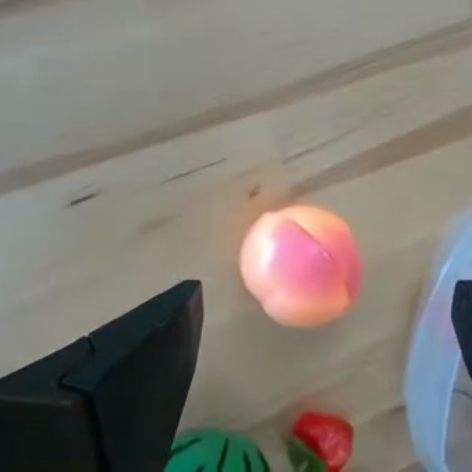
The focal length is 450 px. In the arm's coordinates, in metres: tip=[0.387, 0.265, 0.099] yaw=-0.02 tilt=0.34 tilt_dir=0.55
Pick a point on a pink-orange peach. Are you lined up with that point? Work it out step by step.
Pink-orange peach: at (301, 262)
Where the gripper would land: (270, 244)
Gap right in the image: about 0.011 m
Gap up in the image: about -0.007 m
Image right, in the arm's axes = (cos(yaw), sin(yaw)) = (cos(-0.02), sin(-0.02)) = (1.000, -0.020)
Image up, in the arm's axes = (-sin(yaw), cos(yaw)) = (0.020, 1.000)
Move = gap right * image right + gap up * image up = 0.011 * (1.000, -0.020) + (-0.007) * (0.020, 1.000) = (0.011, -0.007) m
Goal = tip + move = (0.387, 0.265) + (0.011, -0.007) = (0.398, 0.258) m
Distance to move = sqrt(0.011^2 + (-0.007)^2) = 0.013 m
Lined up (within 0.02 m)? 0.013 < 0.02, so yes
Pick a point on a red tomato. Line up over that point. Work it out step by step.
Red tomato: at (323, 430)
Where the gripper would land: (270, 244)
Gap right in the image: about 0.030 m
Gap up in the image: about -0.099 m
Image right, in the arm's axes = (cos(yaw), sin(yaw)) = (cos(-0.02), sin(-0.02)) = (1.000, -0.020)
Image up, in the arm's axes = (-sin(yaw), cos(yaw)) = (0.020, 1.000)
Move = gap right * image right + gap up * image up = 0.030 * (1.000, -0.020) + (-0.099) * (0.020, 1.000) = (0.028, -0.100) m
Goal = tip + move = (0.387, 0.265) + (0.028, -0.100) = (0.415, 0.165) m
Distance to move = sqrt(0.028^2 + (-0.100)^2) = 0.104 m
Lined up before the move (within 0.02 m)? 0.104 >= 0.02, so no
